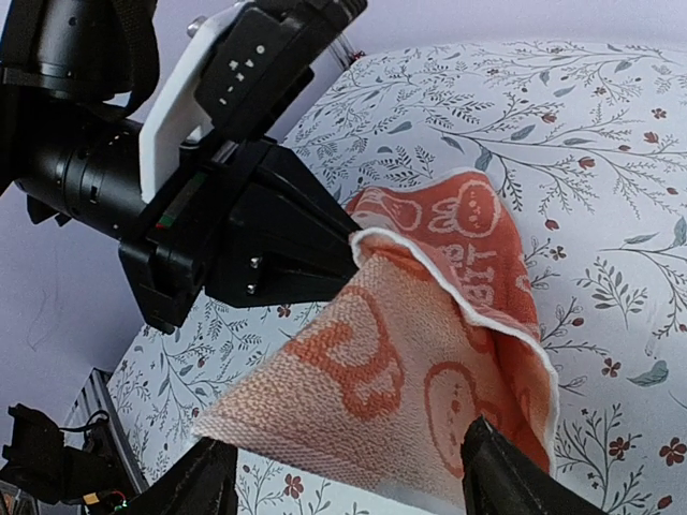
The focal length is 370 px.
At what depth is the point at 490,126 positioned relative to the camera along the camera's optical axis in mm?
342

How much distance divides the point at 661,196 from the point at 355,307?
0.266 meters

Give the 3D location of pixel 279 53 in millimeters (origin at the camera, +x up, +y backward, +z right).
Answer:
(48, -77, -15)

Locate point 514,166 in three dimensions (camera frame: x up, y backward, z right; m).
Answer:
(0.079, -0.298, 0.152)

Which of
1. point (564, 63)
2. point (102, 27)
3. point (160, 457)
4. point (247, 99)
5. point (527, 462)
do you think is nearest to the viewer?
point (527, 462)

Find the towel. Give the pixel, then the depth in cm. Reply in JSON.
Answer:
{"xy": [408, 364], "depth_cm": 11.3}

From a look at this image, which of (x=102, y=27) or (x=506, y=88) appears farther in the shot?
(x=506, y=88)

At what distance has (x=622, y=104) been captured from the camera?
26.7 centimetres

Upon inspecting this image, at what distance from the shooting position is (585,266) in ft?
0.714

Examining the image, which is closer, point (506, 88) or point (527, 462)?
point (527, 462)

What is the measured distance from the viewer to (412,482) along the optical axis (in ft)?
0.297

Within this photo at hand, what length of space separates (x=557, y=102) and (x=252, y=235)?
34.6 centimetres

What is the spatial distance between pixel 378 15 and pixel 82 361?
0.755m

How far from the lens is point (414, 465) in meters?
0.094

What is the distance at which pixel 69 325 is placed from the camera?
442 mm

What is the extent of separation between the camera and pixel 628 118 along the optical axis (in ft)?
0.839

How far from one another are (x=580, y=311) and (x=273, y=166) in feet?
0.678

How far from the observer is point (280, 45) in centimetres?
7.5
